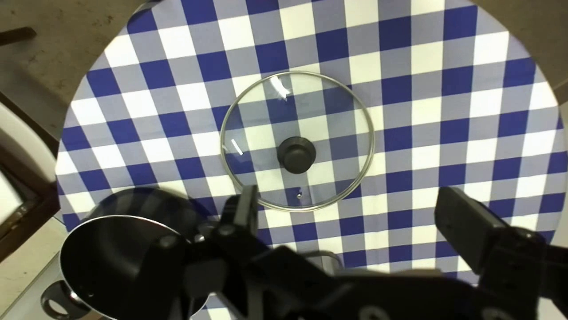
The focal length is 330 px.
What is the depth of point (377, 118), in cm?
50.6
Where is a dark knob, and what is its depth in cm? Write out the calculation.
Position in the image: (296, 150)
Edge pixels: (284, 167), (309, 141)
Apparent span = √((309 − 284)² + (167 − 141)²) = 36 px
Real span ≈ 5.4 cm
Distance from the camera = focal length × real span ÷ apparent span = 330 × 5.4 ÷ 36 = 49.5 cm
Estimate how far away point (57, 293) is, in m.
0.57
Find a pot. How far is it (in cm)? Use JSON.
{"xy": [140, 214], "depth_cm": 49.0}
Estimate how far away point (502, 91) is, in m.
0.48
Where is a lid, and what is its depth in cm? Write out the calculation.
Position in the image: (298, 132)
Edge pixels: (220, 141), (374, 141)
Apparent span = 374 − 220 = 154 px
Real span ≈ 24.8 cm
Distance from the camera = focal length × real span ÷ apparent span = 330 × 24.8 ÷ 154 = 53.1 cm
